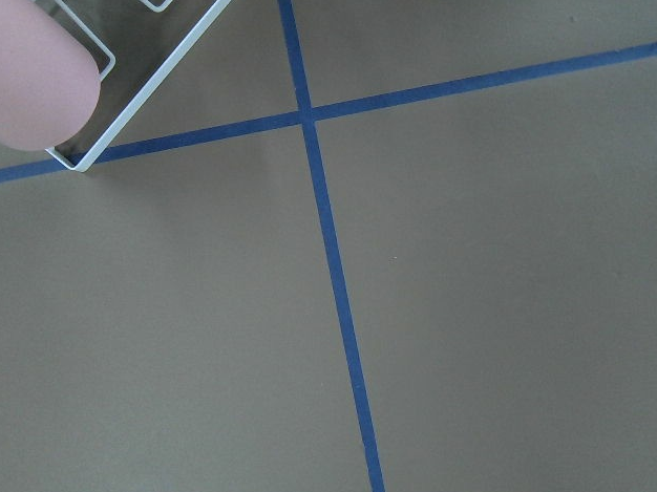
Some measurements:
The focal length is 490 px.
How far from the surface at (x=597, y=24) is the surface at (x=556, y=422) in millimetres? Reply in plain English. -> The segment joining the surface at (x=556, y=422) and the surface at (x=597, y=24) has a length of 300 mm.
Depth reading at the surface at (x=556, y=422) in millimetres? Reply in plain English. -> Relative to the camera, the surface at (x=556, y=422) sits at a depth of 370 mm.
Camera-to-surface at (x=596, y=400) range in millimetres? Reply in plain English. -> The depth at the surface at (x=596, y=400) is 370 mm.
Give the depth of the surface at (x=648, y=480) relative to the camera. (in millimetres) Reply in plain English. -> The depth of the surface at (x=648, y=480) is 372 mm.
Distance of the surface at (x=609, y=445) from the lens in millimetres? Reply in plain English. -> The distance from the camera to the surface at (x=609, y=445) comes out to 371 mm.
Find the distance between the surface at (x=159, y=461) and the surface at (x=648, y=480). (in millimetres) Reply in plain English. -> Taking depth into account, the surface at (x=159, y=461) and the surface at (x=648, y=480) are 377 mm apart.
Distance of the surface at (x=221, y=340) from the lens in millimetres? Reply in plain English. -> The camera sees the surface at (x=221, y=340) at a depth of 368 mm.
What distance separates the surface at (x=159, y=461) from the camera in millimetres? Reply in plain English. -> Judging by eye, the surface at (x=159, y=461) is 372 mm from the camera.
